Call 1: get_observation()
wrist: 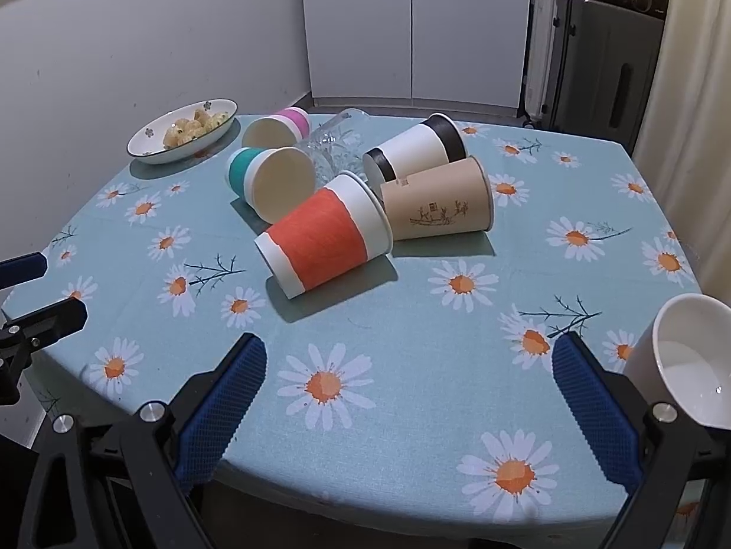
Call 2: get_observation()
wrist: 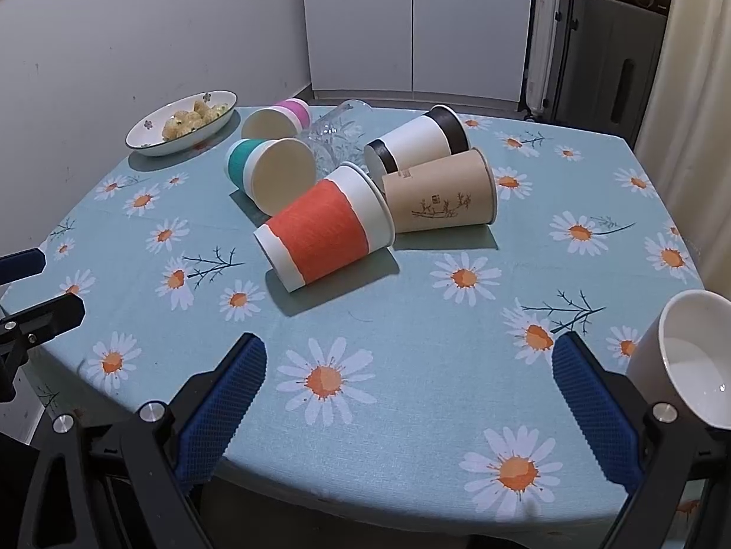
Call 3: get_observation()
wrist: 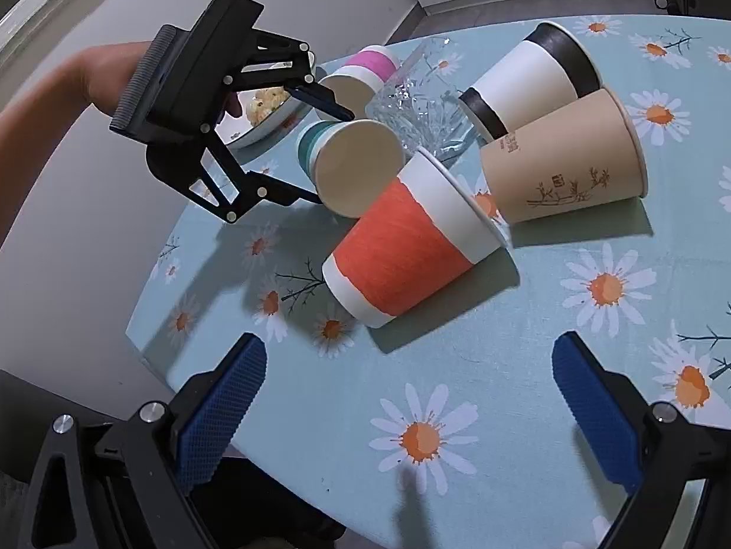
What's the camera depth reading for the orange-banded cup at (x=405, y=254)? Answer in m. 0.19
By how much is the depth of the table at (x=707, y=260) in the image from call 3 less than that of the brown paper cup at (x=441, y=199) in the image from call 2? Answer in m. 0.13
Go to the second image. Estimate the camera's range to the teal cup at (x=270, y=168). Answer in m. 0.31
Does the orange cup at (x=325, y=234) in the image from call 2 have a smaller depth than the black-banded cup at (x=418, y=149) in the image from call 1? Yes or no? Yes.
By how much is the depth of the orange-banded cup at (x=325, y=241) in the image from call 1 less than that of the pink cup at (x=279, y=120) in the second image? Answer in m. 0.12
